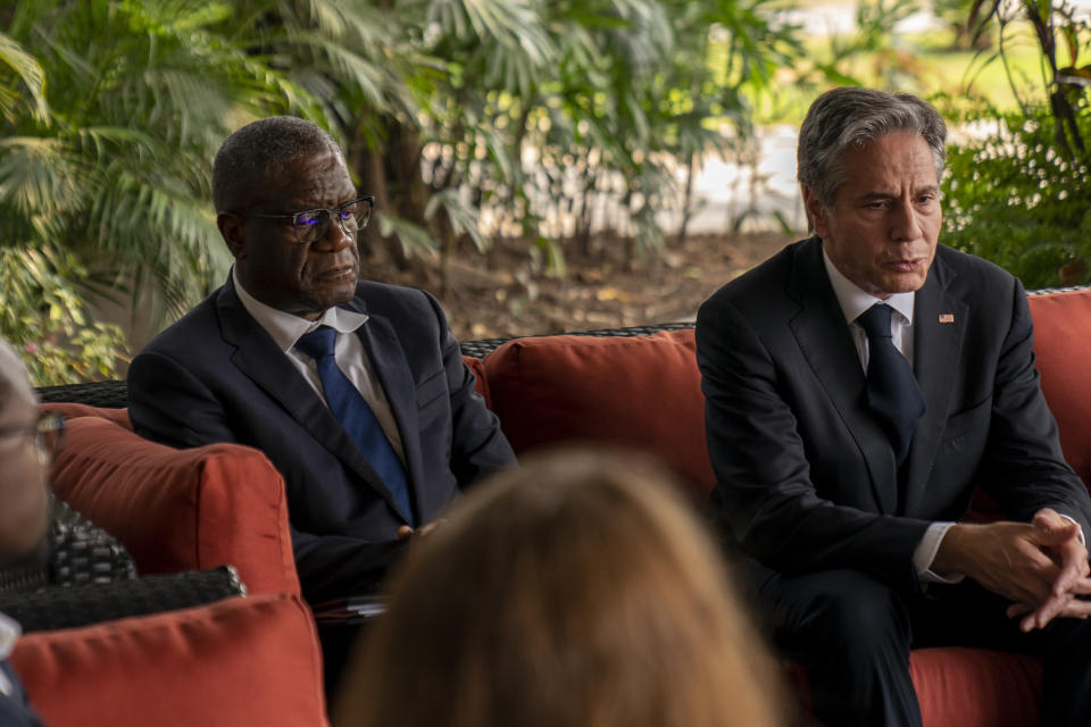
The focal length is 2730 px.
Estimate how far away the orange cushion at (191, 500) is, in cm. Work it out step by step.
Edges: (52, 405), (300, 594)
Physical size ≈ 33.8 cm
Size in the image = √((300 − 52)² + (594 − 405)²) = 312 px
Distance from the camera = focal length × physical size / size in the image = 2730 × 33.8 / 312 = 295.7 cm
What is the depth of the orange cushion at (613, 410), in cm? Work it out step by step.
Edges: (492, 408), (704, 408)
Physical size ≈ 27.3 cm
Size in the image = 704 − 492 = 212 px
Distance from the camera = focal length × physical size / size in the image = 2730 × 27.3 / 212 = 351.6 cm
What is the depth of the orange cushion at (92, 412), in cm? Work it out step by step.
Edges: (44, 410), (128, 417)
Physical size ≈ 10.2 cm
Size in the image = √((128 − 44)² + (417 − 410)²) = 84 px
Distance from the camera = focal length × physical size / size in the image = 2730 × 10.2 / 84 = 331.5 cm
